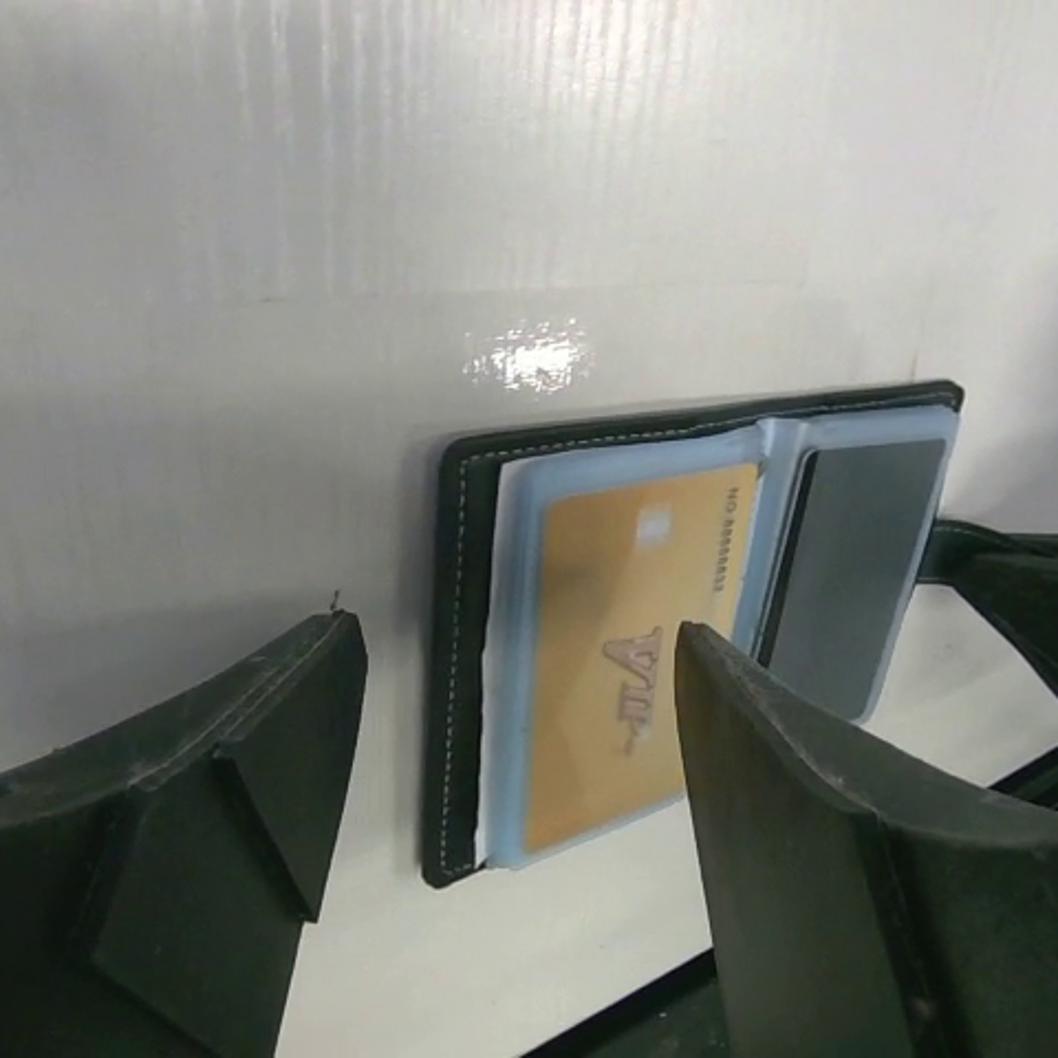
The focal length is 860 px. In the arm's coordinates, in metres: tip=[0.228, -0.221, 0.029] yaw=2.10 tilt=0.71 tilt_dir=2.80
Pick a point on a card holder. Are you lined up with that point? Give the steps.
Card holder: pixel (472, 463)
Where the gripper would land if lowered straight down: (471, 591)
Offset right in the picture ~ 0.002 m
Offset up in the picture ~ 0.025 m
Picture right, in the arm's axes = (cos(yaw), sin(yaw)) = (cos(2.10), sin(2.10)) = (-0.505, 0.863)
Picture up, in the arm's axes = (-sin(yaw), cos(yaw)) = (-0.863, -0.505)
Move = offset right * picture right + offset up * picture up = 0.002 * (-0.505, 0.863) + 0.025 * (-0.863, -0.505) = (-0.023, -0.011) m
New position = tip + move = (0.228, -0.221) + (-0.023, -0.011) = (0.205, -0.232) m
Distance to move = sqrt((-0.023)**2 + (-0.011)**2) = 0.025 m
Lined up (within 0.02 m)? 0.025 >= 0.02, so no
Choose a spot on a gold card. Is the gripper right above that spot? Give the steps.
Gold card: pixel (644, 560)
Where the gripper would land if lowered straight down: (471, 591)
Offset right in the picture ~ 0.038 m
Offset up in the picture ~ -0.002 m
Picture right, in the arm's axes = (cos(yaw), sin(yaw)) = (cos(2.10), sin(2.10)) = (-0.505, 0.863)
Picture up, in the arm's axes = (-sin(yaw), cos(yaw)) = (-0.863, -0.505)
Move = offset right * picture right + offset up * picture up = 0.038 * (-0.505, 0.863) + (-0.002) * (-0.863, -0.505) = (-0.017, 0.034) m
New position = tip + move = (0.228, -0.221) + (-0.017, 0.034) = (0.211, -0.187) m
Distance to move = sqrt((-0.017)**2 + 0.034**2) = 0.038 m
Lined up (within 0.02 m)? 0.038 >= 0.02, so no
